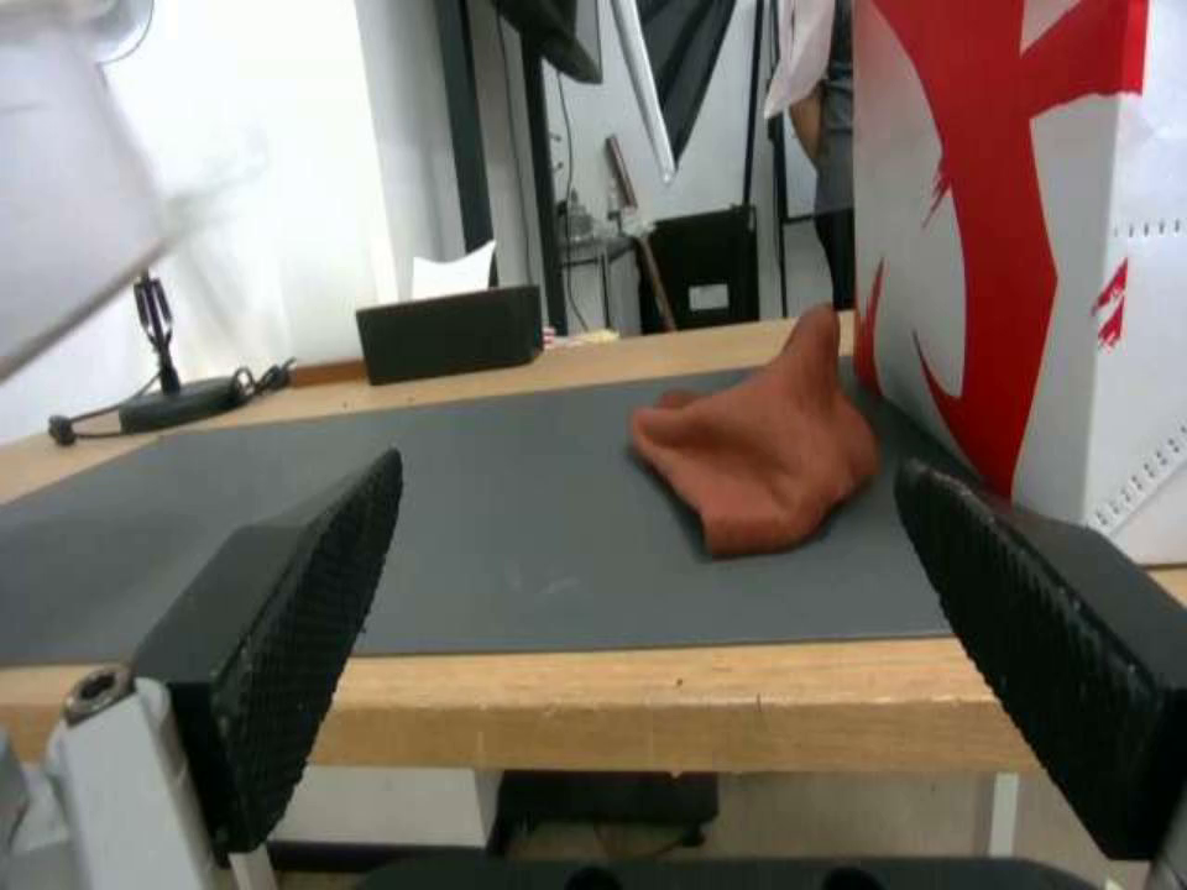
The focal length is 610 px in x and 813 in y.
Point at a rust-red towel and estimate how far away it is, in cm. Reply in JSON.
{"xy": [768, 462], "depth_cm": 30.3}
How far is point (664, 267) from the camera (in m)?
2.787
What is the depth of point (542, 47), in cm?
127.4
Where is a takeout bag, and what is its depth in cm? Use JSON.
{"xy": [1026, 247], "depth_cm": 24.6}
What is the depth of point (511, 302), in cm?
78.2
